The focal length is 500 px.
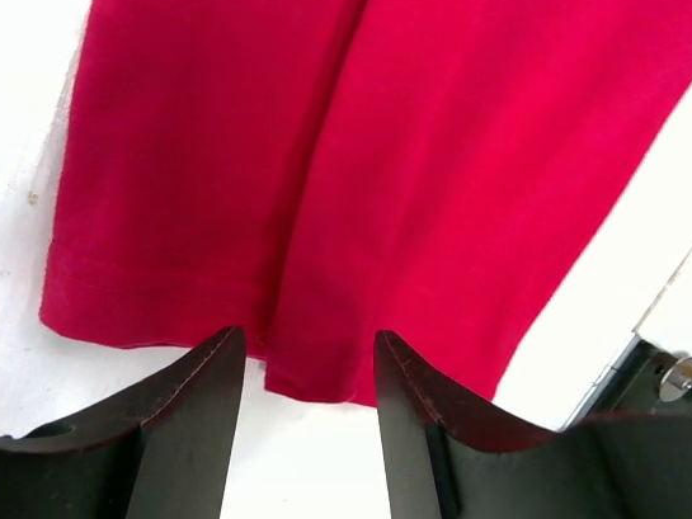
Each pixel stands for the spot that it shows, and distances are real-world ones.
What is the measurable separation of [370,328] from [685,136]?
0.527 feet

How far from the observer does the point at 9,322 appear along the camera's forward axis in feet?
0.461

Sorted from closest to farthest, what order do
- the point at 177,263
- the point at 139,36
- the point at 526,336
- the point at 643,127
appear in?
the point at 139,36
the point at 177,263
the point at 643,127
the point at 526,336

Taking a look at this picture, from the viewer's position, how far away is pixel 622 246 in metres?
0.231

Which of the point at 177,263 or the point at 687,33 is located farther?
the point at 687,33

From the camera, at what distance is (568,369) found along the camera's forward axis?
252 mm

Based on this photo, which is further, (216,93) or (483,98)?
(483,98)

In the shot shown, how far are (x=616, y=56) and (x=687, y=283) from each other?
143 mm

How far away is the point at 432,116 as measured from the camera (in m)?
0.152

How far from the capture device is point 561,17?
6.59 inches

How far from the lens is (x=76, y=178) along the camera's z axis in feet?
0.416

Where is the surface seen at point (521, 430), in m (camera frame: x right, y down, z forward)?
(0.026, 0.025, 0.073)

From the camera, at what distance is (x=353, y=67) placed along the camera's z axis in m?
0.141

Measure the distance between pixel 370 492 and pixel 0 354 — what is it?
16.8 centimetres

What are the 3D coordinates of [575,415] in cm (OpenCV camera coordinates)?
(12.6, 8.6, 27.2)

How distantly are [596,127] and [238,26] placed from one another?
0.440 feet

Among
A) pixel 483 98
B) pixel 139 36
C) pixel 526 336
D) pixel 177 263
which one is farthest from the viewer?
pixel 526 336

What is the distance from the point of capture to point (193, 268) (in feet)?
0.492

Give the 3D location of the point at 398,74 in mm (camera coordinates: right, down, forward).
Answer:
(15, -52, 143)

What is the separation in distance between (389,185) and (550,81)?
0.071 m

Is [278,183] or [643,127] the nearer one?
[278,183]

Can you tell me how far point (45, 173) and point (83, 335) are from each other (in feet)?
0.148

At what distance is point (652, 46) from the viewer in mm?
184
